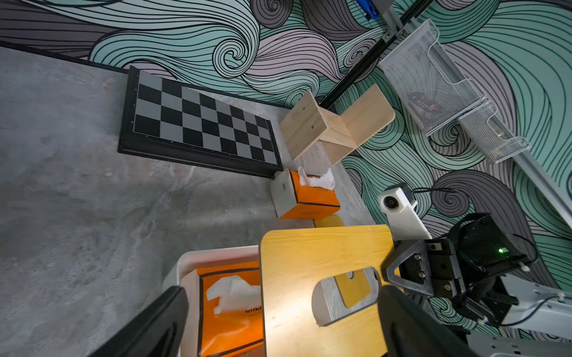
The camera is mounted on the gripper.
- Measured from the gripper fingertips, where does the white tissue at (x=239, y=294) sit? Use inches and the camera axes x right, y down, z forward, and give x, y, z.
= [-2.1, 3.0, 5.8]
